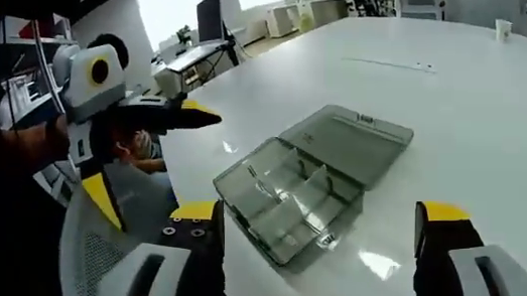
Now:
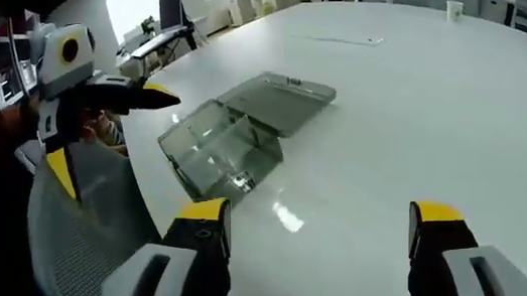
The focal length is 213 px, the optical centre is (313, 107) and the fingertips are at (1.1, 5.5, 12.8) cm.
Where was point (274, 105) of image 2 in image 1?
[347, 147]
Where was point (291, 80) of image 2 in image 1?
[362, 116]
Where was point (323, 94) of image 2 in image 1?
[400, 135]
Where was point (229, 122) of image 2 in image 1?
[297, 165]
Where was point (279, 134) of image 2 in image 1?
[364, 189]
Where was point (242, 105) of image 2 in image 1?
[309, 144]
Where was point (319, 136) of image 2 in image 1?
[399, 183]
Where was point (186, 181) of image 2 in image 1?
[252, 232]
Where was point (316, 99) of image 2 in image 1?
[393, 140]
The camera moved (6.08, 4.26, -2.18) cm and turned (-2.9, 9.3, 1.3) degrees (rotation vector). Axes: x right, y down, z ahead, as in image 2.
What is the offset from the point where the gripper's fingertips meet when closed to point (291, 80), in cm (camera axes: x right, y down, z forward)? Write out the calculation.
Same point in image 1: (362, 116)
Lens distortion: small
Without the rotation = (362, 116) rotated by (2.9, -9.3, -1.3) degrees = (327, 104)
Shift in x = 327 - 291 = 36 px
Pixels from centre = 327 - 313 = 14 px
Depth = (focal length * move right - pixels from centre * move ahead) / shift = (213 * 6.08 - 14 * (-2.18)) / 36 = (1295.04 - (-30.52)) / 36 = 1325.56 / 36 = 36.8 cm
Right of the camera = (x - centre x) * depth / focal length = (291 - 313) * 36.8 / 213 = -3.8 cm
Down from the camera = (y - centre y) * depth / focal length = (80 - 107) * 36.8 / 213 = -4.7 cm
Offset = (right, down, depth) - fingertips = (-3.8, -4.7, 36.8) - (1.1, 5.5, 12.8) = (-4.9, -10.2, 24.0) cm
If I closed now, would that point be between the fingertips? no
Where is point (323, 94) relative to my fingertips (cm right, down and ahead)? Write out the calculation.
Same point in image 1: (400, 135)
Lens distortion: too large to triangulate
Estimated depth ~ 32.0 cm
Right of the camera = (x - centre x) * depth / focal length = (323 - 313) * 32.0 / 213 = 1.5 cm
Down from the camera = (y - centre y) * depth / focal length = (94 - 107) * 32.0 / 213 = -2.0 cm
Offset = (right, down, depth) - fingertips = (1.5, -2.0, 32.0) - (1.1, 5.5, 12.8) = (0.4, -7.5, 19.2) cm
If I closed now, would that point be between the fingertips? no
